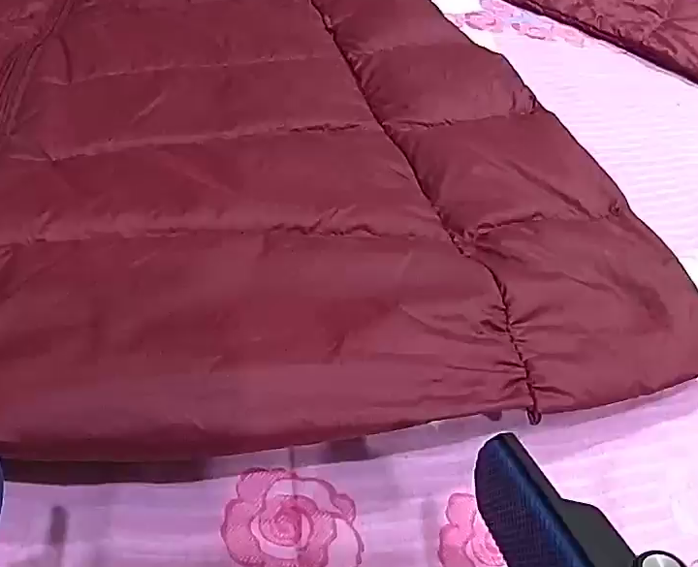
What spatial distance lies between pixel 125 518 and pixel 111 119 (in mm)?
168

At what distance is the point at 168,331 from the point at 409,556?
0.283 feet

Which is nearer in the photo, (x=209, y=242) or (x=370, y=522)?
(x=370, y=522)

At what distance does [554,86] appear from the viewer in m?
0.327

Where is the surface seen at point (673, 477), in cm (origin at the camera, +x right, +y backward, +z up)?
(10.7, -16.8, -6.1)

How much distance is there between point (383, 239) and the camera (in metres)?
0.192

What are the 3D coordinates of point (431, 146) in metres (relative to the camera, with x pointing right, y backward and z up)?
(0.034, -0.238, 0.055)

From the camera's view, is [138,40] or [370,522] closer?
[370,522]

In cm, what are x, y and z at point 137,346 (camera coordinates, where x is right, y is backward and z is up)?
(-5.2, -14.3, -1.6)

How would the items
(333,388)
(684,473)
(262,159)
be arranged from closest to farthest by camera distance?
(333,388) → (684,473) → (262,159)

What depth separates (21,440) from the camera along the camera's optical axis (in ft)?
0.412

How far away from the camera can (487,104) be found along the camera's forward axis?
26.5 centimetres

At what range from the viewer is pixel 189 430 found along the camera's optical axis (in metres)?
0.133

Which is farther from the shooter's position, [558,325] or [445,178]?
[445,178]

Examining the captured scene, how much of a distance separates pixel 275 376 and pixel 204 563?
0.174 ft

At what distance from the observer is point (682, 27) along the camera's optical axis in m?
0.394

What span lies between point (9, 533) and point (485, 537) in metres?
0.131

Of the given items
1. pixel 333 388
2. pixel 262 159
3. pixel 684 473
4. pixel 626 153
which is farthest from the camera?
pixel 626 153

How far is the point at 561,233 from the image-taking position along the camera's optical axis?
0.209 m

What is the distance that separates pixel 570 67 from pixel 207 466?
322 millimetres

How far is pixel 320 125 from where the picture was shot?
0.243 m

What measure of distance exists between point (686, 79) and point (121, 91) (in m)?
0.372

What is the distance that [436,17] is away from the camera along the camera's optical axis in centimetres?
31.6
